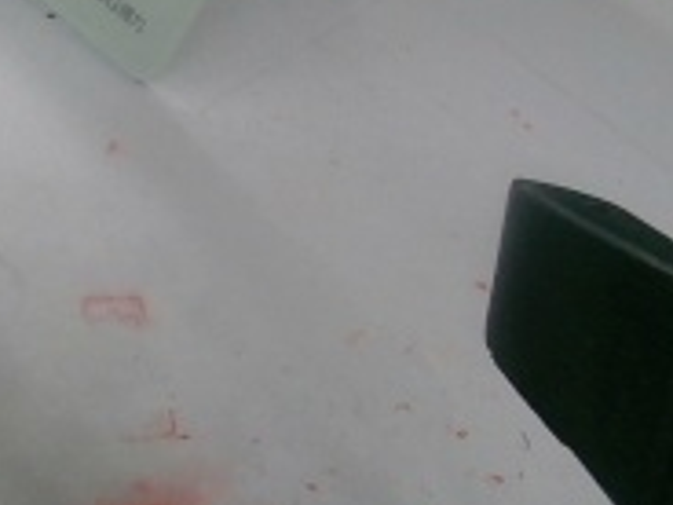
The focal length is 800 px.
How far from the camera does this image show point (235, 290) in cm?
18.4

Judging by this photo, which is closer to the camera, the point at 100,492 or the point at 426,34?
the point at 100,492

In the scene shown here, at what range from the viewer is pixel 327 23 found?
266mm

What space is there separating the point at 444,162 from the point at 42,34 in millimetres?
124

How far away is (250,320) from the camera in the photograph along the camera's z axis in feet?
0.59

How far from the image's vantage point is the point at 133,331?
165 mm

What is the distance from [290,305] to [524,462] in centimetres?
6.3

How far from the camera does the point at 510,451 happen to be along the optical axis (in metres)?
0.20

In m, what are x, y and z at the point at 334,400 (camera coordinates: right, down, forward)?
(-0.001, 0.032, 0.180)

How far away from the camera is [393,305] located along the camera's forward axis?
8.06 inches

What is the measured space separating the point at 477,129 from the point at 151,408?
15.5 cm

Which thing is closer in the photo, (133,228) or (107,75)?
(133,228)

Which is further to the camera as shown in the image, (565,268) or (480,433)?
(480,433)

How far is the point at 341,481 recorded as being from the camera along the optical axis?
0.17 meters

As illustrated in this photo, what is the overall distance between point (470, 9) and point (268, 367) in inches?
7.59

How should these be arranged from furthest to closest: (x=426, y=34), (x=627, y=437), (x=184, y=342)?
(x=426, y=34) > (x=184, y=342) > (x=627, y=437)

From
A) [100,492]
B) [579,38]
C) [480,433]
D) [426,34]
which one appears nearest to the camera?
[100,492]

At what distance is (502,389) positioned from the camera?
20.6 centimetres

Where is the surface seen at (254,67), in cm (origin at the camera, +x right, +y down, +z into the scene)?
(-2.5, -5.5, 23.5)

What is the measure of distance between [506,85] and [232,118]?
116 millimetres

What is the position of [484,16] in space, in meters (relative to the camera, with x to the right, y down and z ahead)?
(0.054, -0.090, 0.315)

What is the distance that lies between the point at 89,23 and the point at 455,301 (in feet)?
0.40

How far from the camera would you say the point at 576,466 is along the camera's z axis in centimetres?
20.3
